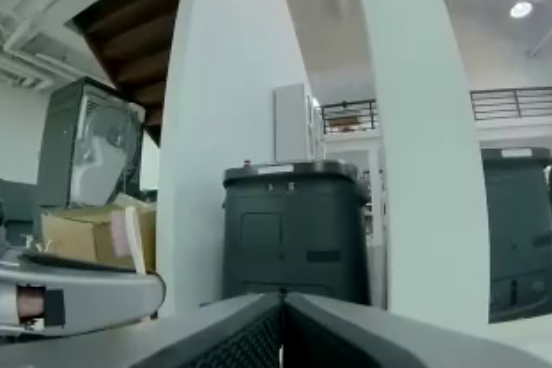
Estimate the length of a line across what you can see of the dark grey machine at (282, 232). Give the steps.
True size ~ 51.4 cm
Edges: (225, 232), (365, 232)
Size in pixels = 365 - 225 = 140 px
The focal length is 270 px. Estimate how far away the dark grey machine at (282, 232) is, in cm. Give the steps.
Distance = focal length * true size / size in pixels = 270 * 51.4 / 140 = 99.1 cm
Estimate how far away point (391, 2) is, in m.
0.613
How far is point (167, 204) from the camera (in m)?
0.999
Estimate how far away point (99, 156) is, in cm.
154.3
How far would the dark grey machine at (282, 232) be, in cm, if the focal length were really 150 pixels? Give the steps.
Distance = focal length * true size / size in pixels = 150 * 51.4 / 140 = 55.1 cm
